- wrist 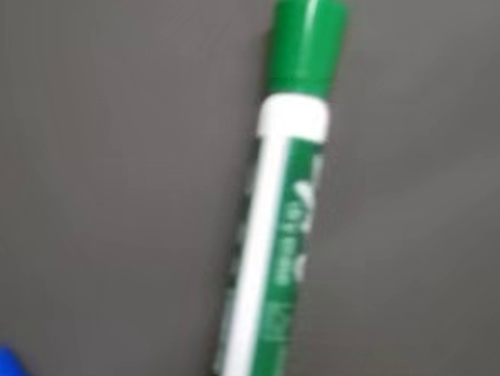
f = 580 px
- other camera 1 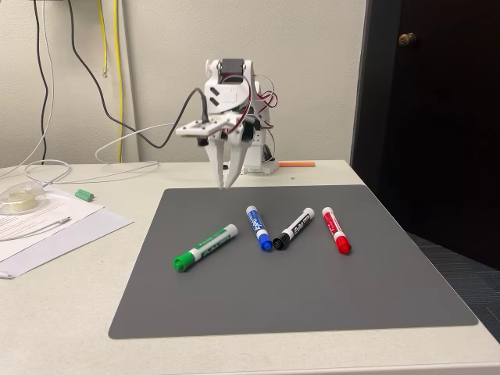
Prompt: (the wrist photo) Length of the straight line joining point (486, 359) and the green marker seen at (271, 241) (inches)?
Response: 3.0

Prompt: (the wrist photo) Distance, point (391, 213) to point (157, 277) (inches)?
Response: 2.8

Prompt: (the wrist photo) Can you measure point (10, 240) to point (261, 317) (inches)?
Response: 3.2

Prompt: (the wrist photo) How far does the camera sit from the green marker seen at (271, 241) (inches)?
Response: 6.1

